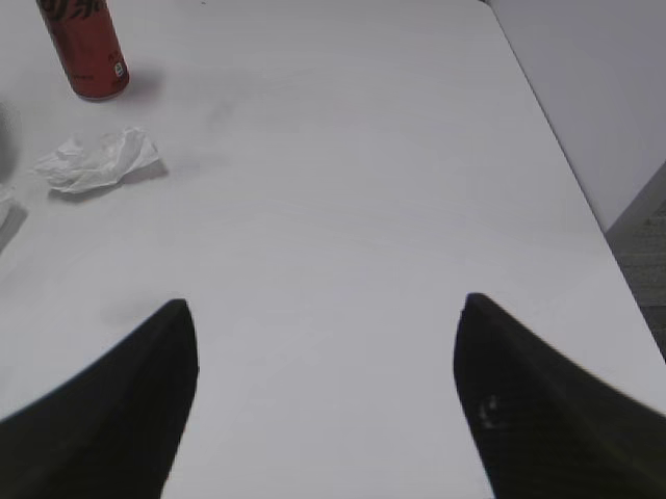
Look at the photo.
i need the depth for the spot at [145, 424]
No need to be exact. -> It's roughly 9 centimeters from the lens.
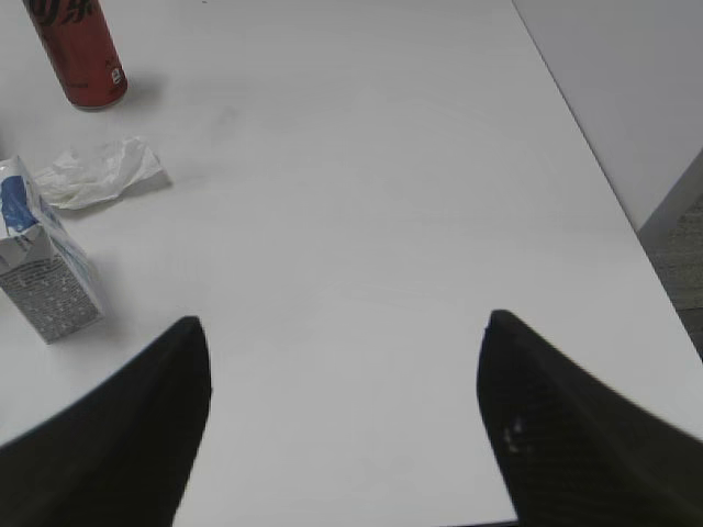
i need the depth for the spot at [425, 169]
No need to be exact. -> It's roughly 48 centimeters from the lens.
